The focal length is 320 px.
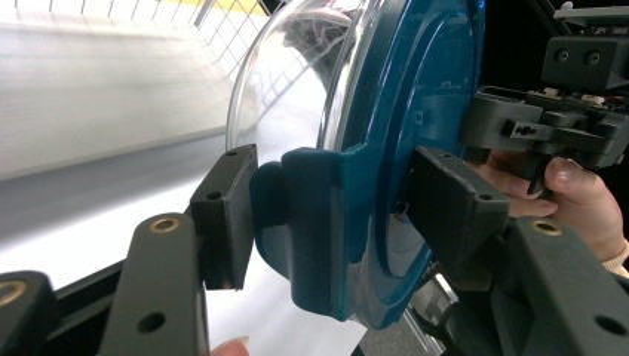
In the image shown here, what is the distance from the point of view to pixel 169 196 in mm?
306

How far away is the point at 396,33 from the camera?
0.282 ft

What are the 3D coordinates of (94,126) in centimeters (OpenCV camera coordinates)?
(-19.0, -4.4, 27.6)

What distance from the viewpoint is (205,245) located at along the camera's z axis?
77 mm

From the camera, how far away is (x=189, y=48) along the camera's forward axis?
0.396m

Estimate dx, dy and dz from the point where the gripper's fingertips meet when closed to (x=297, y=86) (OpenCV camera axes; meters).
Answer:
(-0.011, -0.029, 0.010)

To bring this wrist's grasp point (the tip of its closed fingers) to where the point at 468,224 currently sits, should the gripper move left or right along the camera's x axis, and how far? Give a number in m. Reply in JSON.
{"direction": "right", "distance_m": 0.034}

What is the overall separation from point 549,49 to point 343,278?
0.782ft

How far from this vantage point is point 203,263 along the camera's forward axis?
77mm

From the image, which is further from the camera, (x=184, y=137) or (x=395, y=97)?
(x=184, y=137)

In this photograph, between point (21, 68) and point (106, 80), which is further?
point (106, 80)

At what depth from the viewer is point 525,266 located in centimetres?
6.5

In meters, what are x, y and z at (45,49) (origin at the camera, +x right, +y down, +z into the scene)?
(-0.235, -0.112, 0.279)

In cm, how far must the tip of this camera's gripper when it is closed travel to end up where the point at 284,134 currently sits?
2.3

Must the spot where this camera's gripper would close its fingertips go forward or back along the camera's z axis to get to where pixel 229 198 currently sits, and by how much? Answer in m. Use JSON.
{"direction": "back", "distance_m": 0.029}

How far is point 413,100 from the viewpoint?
10.4cm

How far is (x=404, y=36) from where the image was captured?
0.290 ft

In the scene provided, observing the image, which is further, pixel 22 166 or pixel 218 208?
pixel 22 166

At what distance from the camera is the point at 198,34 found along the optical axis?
41.9cm

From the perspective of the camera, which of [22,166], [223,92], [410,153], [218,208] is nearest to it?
[218,208]

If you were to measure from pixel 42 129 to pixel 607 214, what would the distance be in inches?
17.10

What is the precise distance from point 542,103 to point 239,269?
0.737 feet

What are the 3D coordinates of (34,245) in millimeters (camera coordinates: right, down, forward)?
(-196, 47, 224)

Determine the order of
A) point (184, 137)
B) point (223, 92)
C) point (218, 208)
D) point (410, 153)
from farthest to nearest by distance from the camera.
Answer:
point (223, 92)
point (184, 137)
point (410, 153)
point (218, 208)

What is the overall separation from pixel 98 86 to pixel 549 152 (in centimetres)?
35.5

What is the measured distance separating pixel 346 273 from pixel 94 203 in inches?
9.97

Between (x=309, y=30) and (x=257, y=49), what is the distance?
3.1cm
